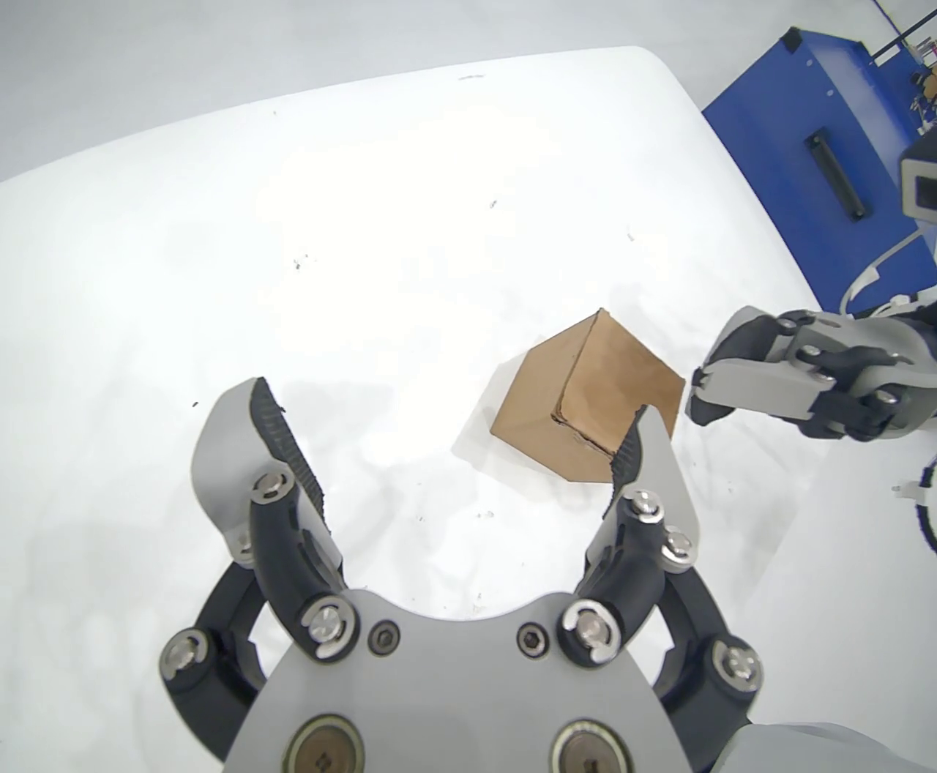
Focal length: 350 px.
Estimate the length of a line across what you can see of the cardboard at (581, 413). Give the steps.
True size ≈ 10.6 cm
Edges: (538, 462), (642, 345)
Size in pixels = √((642 - 538)² + (462 - 345)²) = 157 px
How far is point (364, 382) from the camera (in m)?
0.240
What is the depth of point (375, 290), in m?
0.257
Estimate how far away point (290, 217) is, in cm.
24.6
